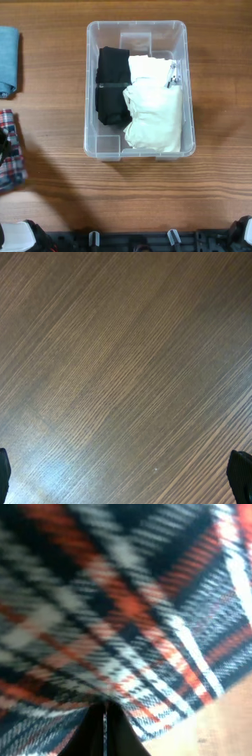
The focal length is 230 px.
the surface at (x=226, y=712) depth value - 16.3 centimeters
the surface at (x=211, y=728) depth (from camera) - 16.8 centimeters
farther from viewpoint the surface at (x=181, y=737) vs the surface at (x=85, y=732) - the surface at (x=181, y=737)
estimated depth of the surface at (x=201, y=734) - 16.8 centimeters
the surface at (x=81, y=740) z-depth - 6.1 centimeters
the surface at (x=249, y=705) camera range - 16.7 centimeters
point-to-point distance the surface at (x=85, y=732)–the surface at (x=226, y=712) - 13.0 centimeters
